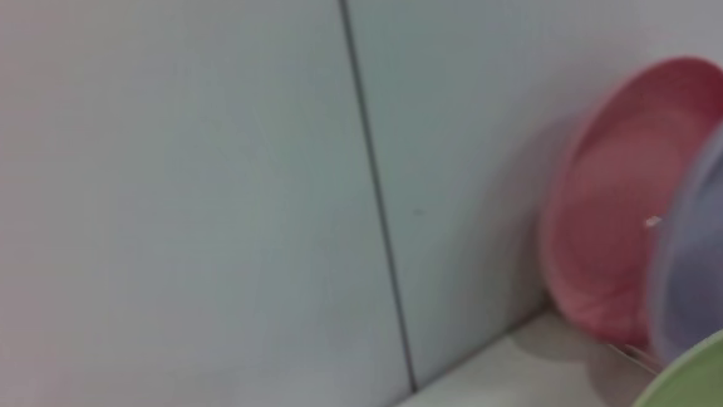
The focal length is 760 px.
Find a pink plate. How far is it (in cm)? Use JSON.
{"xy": [626, 202], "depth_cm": 53.2}
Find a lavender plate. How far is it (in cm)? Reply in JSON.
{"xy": [692, 253], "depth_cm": 44.0}
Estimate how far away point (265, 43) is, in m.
0.38
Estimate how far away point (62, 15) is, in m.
0.32
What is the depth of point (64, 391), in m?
0.40
